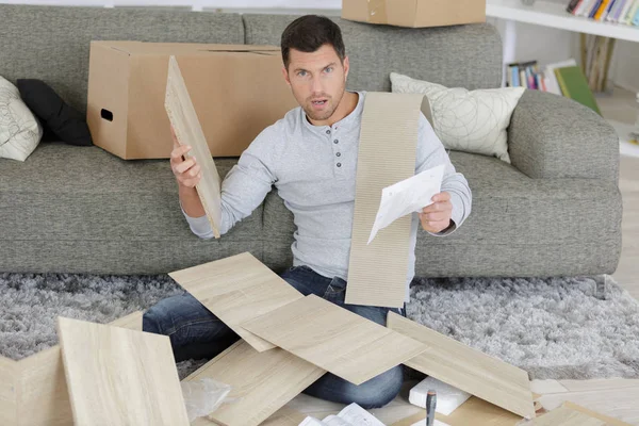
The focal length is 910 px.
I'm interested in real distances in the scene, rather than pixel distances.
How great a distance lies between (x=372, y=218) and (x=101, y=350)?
0.80 meters

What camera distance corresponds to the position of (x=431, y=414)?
5.99 feet

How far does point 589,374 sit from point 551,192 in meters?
0.56

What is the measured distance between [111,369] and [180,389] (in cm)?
16

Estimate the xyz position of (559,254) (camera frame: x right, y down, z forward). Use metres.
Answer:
(0.69, 0.12, 2.61)

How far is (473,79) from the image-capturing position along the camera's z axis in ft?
10.0

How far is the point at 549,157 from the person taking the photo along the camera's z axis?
262 centimetres

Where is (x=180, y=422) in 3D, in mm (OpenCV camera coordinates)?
(-263, 396, 1725)

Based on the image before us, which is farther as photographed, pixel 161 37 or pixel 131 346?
pixel 161 37

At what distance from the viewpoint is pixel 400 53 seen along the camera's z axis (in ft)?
10.0

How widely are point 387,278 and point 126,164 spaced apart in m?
0.88

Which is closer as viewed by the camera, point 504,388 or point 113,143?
point 504,388

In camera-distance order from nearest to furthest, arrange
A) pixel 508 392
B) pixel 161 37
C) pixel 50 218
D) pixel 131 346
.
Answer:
pixel 131 346
pixel 508 392
pixel 50 218
pixel 161 37

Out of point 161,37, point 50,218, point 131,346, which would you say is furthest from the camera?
point 161,37

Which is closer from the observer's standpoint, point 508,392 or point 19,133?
point 508,392

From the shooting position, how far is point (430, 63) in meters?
3.05

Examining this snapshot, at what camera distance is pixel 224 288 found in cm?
216

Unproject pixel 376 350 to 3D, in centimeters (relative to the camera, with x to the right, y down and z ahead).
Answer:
(12, 29, 194)

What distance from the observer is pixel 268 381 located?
6.45ft

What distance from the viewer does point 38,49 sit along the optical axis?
9.41ft

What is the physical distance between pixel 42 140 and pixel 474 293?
1.40 m

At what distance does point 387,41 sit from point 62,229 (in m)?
1.25

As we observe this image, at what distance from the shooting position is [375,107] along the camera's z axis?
2.24m
